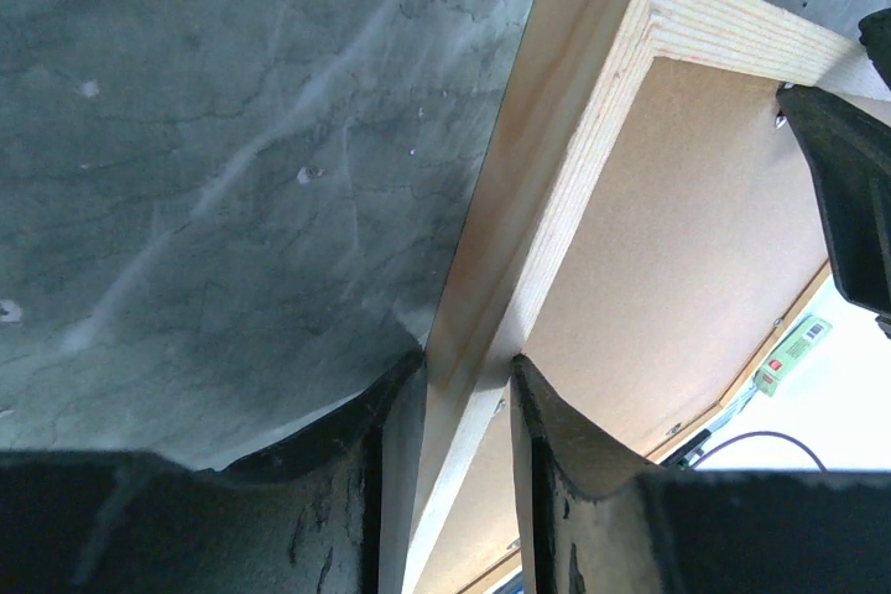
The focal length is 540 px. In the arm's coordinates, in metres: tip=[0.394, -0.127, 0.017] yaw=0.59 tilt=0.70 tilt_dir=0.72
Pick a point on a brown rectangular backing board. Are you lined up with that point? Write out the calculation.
Brown rectangular backing board: at (694, 259)
Going straight down, the gripper lands at: (465, 363)
Gap right in the image ≈ 0.117 m
Gap up in the image ≈ -0.025 m, after correcting for the viewing angle (in raw pixels, the point is above the landing spot)
Image right, in the arm's axes = (cos(yaw), sin(yaw)) = (cos(0.59), sin(0.59)) = (0.831, 0.556)
Image up, in the arm's axes = (-sin(yaw), cos(yaw)) = (-0.556, 0.831)
Move = gap right × image right + gap up × image up = 0.117 × (0.831, 0.556) + (-0.025) × (-0.556, 0.831) = (0.111, 0.044) m
Goal = tip + move = (0.394, -0.127) + (0.111, 0.044) = (0.505, -0.083) m
Length of the move = √(0.111² + 0.044²) = 0.119 m
Lined up (within 0.02 m)? 0.119 ≥ 0.02, so no
